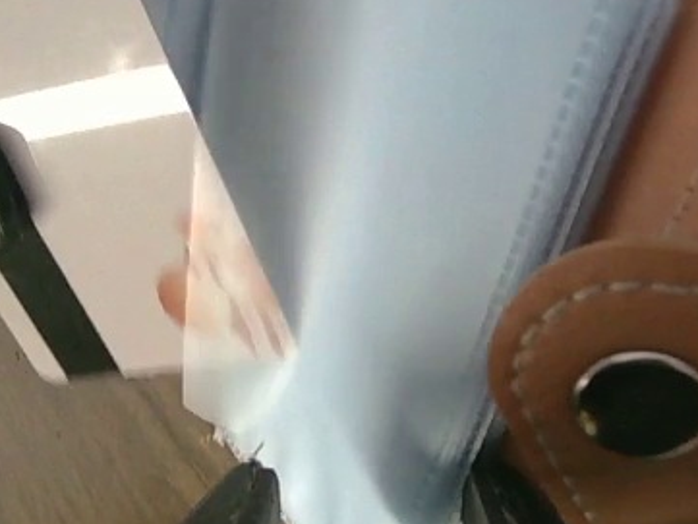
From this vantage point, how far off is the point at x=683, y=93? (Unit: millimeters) 72 mm
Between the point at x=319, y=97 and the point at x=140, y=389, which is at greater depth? the point at x=140, y=389
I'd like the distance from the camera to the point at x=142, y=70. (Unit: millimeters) 102 mm
